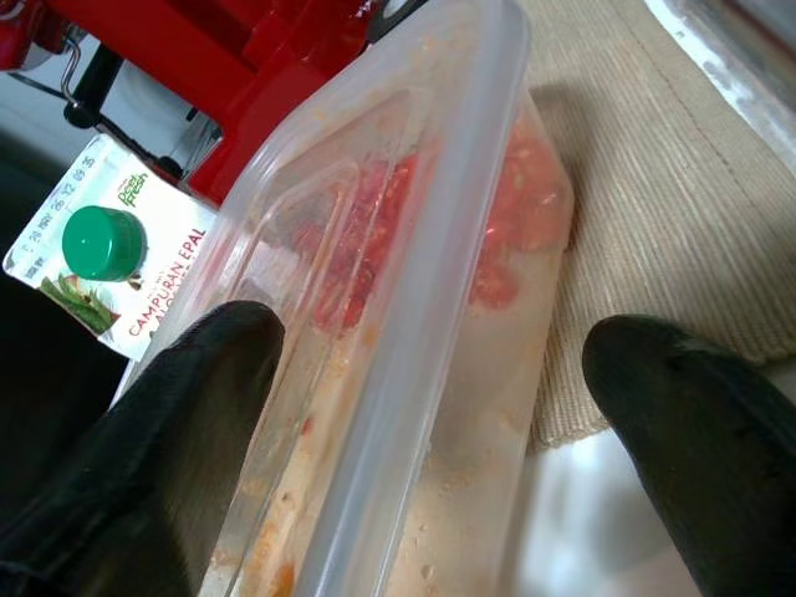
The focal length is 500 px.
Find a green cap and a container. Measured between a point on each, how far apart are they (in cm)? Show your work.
Green cap: pixel (103, 243), depth: about 20.2 cm
Container: pixel (330, 245), depth: about 13.6 cm
Difference in the image plane: about 10.0 cm
Depth difference = 20.2 - 13.6 = 6.6 cm
Distance = sqrt(difference in the image plane^2 + depth difference^2) = sqrt(10.0^2 + 6.6^2) = 12.0 cm
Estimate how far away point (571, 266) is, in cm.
13.4
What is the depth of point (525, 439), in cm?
12.1
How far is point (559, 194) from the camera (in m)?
0.137
